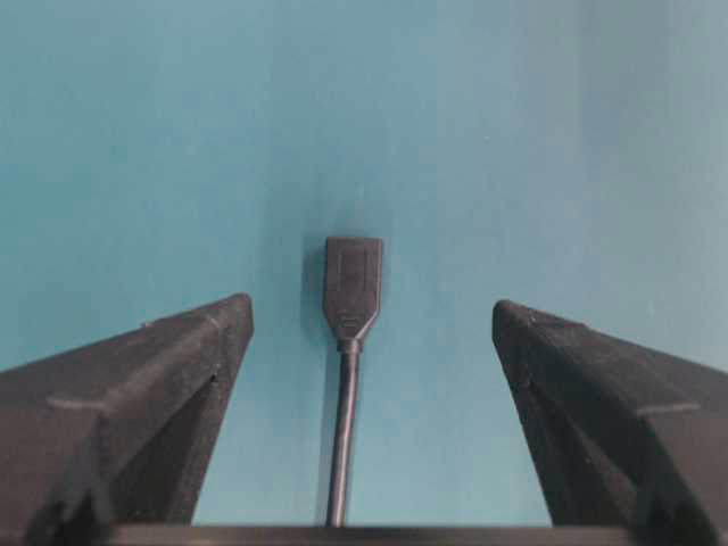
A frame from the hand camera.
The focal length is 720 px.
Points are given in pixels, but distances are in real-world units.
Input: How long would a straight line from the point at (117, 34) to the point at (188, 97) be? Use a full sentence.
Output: The distance separating the point at (117, 34) and the point at (188, 97) is roughly 27 millimeters.
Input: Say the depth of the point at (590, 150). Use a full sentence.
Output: Measured from the camera, the point at (590, 150) is 193 millimeters away.
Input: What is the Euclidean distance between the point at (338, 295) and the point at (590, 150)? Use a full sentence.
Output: The segment joining the point at (338, 295) and the point at (590, 150) has a length of 78 millimeters.
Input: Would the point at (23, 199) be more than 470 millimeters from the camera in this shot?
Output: no
